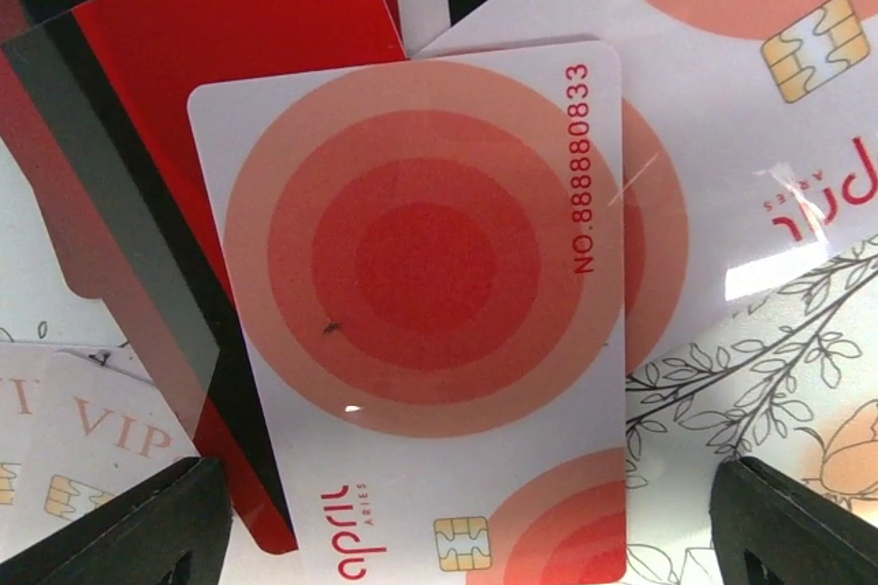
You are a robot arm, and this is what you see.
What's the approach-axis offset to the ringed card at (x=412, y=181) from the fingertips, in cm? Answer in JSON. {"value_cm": 0.6}
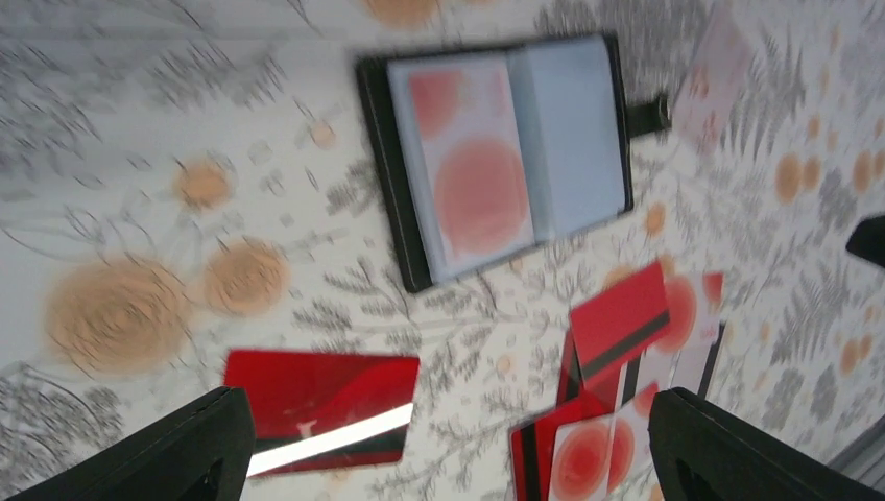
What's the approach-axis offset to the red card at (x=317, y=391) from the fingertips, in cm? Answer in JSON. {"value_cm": 7.7}
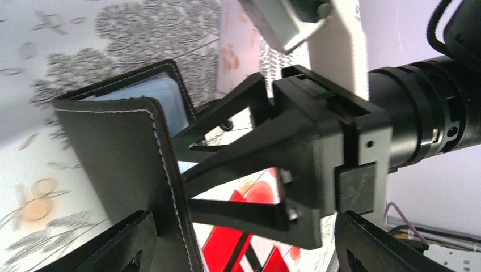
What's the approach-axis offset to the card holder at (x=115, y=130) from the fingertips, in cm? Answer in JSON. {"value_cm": 1.2}
